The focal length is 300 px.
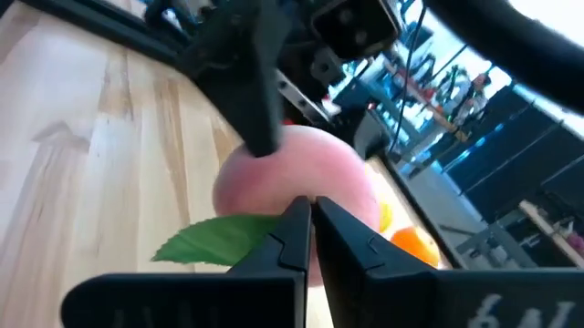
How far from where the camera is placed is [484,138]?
396.9 cm

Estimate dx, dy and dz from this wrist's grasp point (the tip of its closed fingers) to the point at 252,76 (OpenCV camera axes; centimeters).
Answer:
(-2.6, -5.5, 1.4)

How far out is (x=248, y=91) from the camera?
0.411 ft

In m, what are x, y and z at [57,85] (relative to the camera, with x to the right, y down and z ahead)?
(-0.232, -0.080, 0.295)

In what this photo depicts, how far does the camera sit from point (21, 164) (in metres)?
0.223

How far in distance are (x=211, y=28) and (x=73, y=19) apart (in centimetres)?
36.7

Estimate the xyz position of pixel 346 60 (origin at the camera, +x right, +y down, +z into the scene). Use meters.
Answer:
(0.034, -0.065, 0.185)

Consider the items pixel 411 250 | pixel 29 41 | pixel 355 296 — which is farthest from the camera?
pixel 411 250

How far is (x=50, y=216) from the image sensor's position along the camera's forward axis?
0.693 ft

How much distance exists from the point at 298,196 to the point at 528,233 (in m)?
3.295

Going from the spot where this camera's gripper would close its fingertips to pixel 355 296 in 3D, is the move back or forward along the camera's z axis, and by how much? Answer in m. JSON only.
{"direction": "back", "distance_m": 0.046}

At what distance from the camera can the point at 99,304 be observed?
0.036 meters

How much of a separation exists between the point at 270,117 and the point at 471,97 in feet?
12.856

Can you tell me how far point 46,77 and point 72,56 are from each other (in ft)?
0.177

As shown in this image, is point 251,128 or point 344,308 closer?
point 344,308

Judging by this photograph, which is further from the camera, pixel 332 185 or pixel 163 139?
pixel 163 139

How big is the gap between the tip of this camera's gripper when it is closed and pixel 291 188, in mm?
15

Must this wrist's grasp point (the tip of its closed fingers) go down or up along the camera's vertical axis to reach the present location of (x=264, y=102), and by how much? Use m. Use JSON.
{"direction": "up", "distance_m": 0.044}

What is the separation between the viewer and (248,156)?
0.413 feet

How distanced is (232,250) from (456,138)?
3.861 meters

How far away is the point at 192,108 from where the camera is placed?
1.346 ft

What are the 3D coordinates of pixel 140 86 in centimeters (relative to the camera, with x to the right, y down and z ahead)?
(-18.9, -9.9, 37.3)

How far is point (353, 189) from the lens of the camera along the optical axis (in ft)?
0.381

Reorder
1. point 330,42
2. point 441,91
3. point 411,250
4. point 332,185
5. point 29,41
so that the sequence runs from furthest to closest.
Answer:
point 441,91 > point 411,250 > point 29,41 > point 330,42 > point 332,185

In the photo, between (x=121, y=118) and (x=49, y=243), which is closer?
(x=49, y=243)

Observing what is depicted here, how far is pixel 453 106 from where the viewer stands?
3.369 meters

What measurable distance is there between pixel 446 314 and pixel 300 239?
0.040 m
